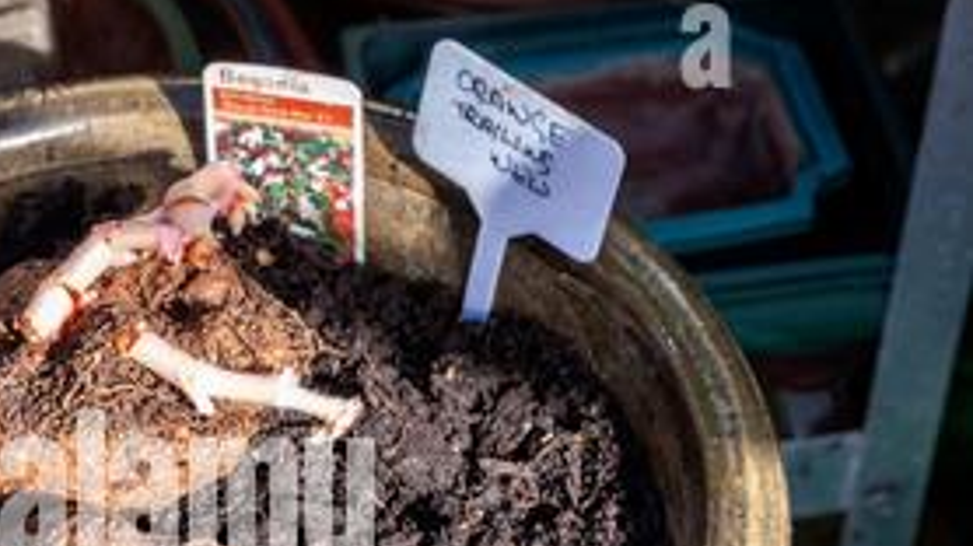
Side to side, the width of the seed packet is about 5 cm.
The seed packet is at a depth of 123 cm.
